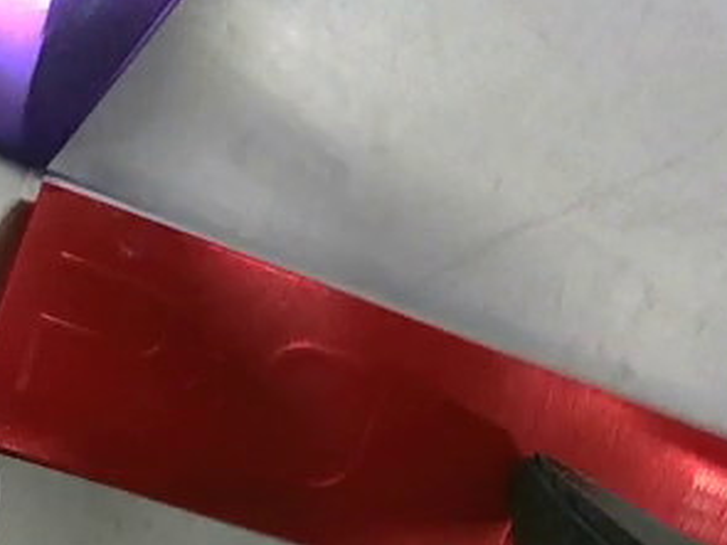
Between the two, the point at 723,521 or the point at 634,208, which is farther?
the point at 634,208

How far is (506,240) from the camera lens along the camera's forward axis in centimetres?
19.5

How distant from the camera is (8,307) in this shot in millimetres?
130

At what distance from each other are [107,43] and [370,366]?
0.058 metres

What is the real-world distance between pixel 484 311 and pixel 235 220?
0.053 meters

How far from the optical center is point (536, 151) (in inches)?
7.62

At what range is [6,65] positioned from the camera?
0.125m

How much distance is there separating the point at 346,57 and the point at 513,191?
42 millimetres

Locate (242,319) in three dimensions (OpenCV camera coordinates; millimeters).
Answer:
(-17, 7, 139)

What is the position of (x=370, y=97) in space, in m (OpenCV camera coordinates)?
(0.001, -0.032, 0.185)

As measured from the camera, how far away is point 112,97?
17.4 centimetres

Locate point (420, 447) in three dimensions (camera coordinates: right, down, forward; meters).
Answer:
(0.008, 0.026, 0.146)

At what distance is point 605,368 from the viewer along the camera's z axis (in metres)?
0.204

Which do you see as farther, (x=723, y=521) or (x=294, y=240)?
(x=294, y=240)

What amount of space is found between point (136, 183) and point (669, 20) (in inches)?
4.18

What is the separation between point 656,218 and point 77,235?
0.120 metres

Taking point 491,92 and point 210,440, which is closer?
point 210,440

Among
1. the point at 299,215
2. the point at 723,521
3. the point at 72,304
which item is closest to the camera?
the point at 72,304

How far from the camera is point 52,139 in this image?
0.128m

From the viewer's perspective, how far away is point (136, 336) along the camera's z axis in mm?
135

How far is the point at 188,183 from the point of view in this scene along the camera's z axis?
7.06 inches

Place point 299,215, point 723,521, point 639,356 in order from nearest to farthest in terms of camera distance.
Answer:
point 723,521 → point 299,215 → point 639,356

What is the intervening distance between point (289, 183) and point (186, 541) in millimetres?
74
